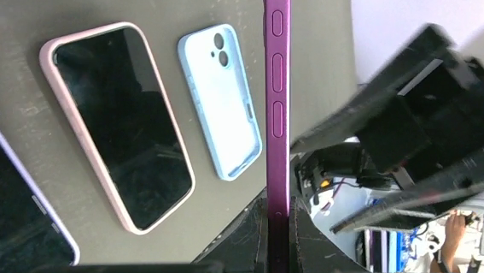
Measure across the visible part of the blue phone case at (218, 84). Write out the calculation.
Physical size: about 15.4 cm
Endpoints: (203, 30), (243, 171)
Size in the image = sqrt((243 - 203)^2 + (171 - 30)^2) = 147 px
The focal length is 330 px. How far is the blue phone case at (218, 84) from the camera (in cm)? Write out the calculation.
Distance = focal length * physical size / size in the image = 330 * 15.4 / 147 = 34.6 cm
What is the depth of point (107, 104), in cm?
22.8
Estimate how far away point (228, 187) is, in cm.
37.3
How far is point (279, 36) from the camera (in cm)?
9.9
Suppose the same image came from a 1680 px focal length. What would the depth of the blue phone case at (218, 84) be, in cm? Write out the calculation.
Distance = focal length * physical size / size in the image = 1680 * 15.4 / 147 = 176.0 cm
